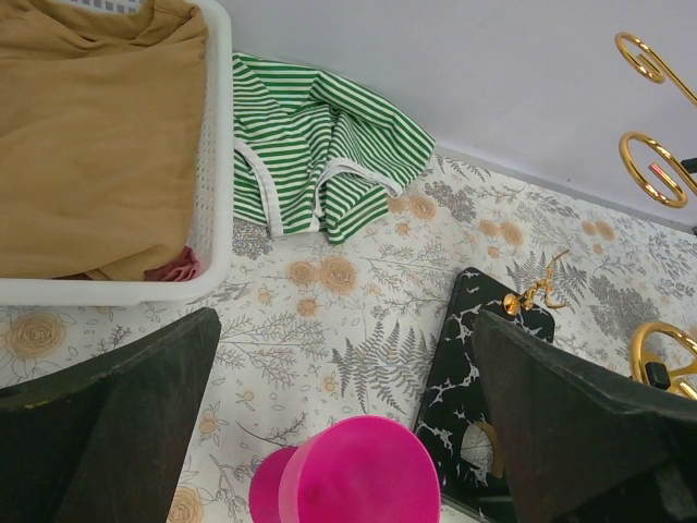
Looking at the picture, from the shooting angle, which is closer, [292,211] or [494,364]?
[494,364]

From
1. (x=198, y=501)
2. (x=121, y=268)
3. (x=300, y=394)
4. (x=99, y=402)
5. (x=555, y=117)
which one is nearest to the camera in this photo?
(x=99, y=402)

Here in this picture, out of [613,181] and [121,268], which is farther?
[613,181]

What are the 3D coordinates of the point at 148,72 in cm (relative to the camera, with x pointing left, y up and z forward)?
(20.2, 19.4, 41.7)

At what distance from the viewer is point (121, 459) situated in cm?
8.9

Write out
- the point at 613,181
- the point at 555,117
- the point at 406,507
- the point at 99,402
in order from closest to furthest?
the point at 99,402, the point at 406,507, the point at 555,117, the point at 613,181

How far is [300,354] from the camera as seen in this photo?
413 mm

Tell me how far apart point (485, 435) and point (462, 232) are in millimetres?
260

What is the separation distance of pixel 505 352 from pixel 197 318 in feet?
0.308

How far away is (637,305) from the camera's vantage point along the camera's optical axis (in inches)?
25.37

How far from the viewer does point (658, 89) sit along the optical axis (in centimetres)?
56.5

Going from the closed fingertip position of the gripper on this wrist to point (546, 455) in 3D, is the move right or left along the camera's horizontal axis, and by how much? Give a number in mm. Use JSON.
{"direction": "right", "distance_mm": 48}

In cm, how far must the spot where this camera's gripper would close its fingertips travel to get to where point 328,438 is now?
12.2

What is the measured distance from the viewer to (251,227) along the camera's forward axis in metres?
0.458

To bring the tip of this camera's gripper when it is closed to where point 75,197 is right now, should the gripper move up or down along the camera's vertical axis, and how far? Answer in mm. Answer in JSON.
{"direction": "up", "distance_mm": 75}

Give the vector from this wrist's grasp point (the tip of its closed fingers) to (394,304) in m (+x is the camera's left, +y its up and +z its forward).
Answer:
(-0.053, -0.023, 0.332)

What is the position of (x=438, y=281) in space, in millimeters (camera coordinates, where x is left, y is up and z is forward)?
(-107, -17, 520)

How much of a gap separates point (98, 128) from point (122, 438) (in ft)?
1.250

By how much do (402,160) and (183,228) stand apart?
12.88 inches

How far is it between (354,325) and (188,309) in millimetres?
166

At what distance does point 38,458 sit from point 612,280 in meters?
0.740

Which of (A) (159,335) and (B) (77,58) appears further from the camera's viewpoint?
(B) (77,58)

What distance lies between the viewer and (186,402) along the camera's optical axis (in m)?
0.124

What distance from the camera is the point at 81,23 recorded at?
1.369 ft

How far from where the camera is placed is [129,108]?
1.315ft

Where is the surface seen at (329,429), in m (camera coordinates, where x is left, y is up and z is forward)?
(0.012, -0.087, 0.227)

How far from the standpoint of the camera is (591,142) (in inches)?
25.63
